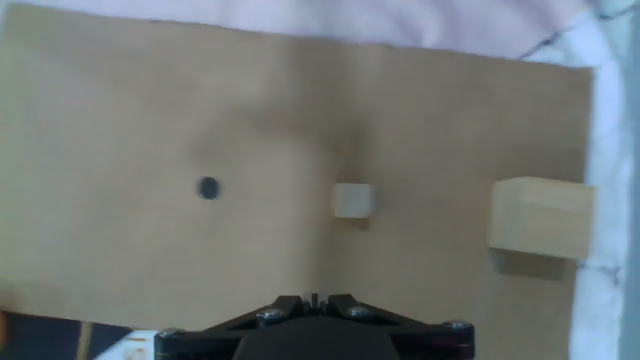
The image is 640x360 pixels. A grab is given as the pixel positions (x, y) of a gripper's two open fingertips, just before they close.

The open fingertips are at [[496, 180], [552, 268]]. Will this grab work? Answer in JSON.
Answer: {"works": true}

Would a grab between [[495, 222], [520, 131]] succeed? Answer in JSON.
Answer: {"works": false, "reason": "finger_hits_object"}

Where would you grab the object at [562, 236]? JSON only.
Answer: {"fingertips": [[524, 265], [551, 173]]}

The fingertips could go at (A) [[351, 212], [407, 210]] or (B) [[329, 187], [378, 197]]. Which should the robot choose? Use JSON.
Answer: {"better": "B", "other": "finger_hits_object"}

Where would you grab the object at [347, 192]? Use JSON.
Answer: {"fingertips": [[325, 201], [381, 202]]}

